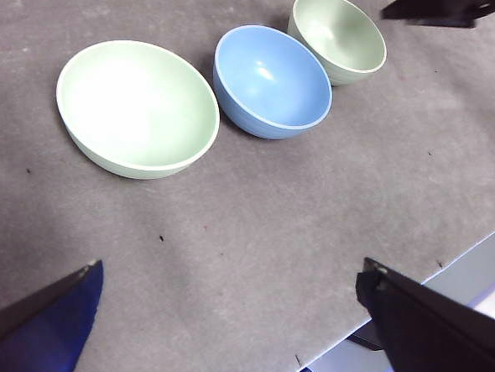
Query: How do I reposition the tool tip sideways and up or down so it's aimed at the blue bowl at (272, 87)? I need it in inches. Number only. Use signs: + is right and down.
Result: (1.9, -1.3)
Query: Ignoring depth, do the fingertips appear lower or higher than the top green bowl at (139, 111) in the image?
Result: lower
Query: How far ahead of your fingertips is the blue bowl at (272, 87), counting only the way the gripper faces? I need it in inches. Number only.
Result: 14.2
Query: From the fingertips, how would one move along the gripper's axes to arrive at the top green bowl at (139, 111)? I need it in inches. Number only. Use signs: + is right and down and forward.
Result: (-3.7, -0.7, 10.6)
